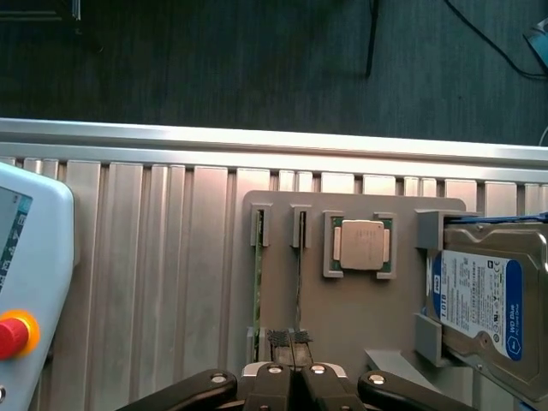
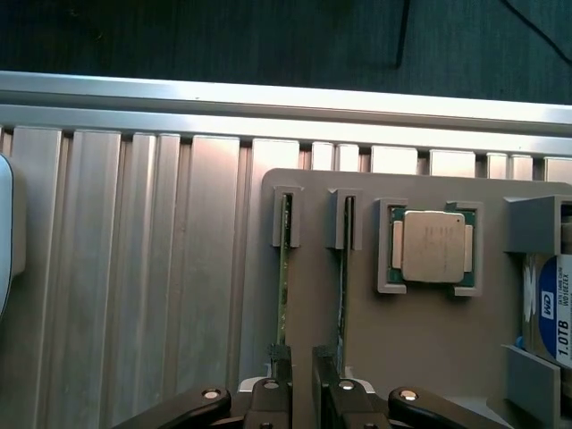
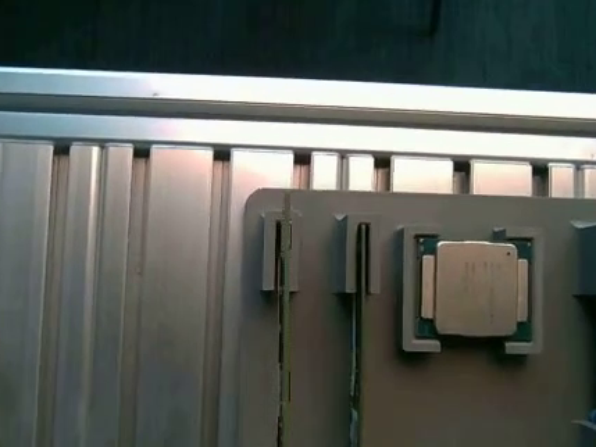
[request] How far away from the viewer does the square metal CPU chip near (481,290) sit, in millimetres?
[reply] 252mm
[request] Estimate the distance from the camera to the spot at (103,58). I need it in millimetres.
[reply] 1109mm
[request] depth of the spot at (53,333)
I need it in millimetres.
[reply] 254mm
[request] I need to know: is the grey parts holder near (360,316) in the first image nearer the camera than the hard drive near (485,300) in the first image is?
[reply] No
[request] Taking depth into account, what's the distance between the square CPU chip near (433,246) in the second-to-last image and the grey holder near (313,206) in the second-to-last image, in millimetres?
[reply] 77mm
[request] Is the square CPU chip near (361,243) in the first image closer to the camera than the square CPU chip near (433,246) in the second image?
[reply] No
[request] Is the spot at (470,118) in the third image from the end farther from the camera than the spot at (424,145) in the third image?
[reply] Yes
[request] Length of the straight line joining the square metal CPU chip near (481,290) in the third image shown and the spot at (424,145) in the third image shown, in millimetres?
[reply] 79mm
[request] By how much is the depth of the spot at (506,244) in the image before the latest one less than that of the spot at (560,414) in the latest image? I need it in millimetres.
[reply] 35mm
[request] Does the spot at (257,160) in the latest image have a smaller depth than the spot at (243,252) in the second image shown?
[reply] No
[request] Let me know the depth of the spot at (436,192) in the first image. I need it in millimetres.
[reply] 323mm
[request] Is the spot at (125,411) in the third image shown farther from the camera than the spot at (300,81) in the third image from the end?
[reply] No
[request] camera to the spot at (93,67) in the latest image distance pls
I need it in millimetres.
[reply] 1104mm
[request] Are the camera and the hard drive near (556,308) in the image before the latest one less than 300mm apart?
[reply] Yes
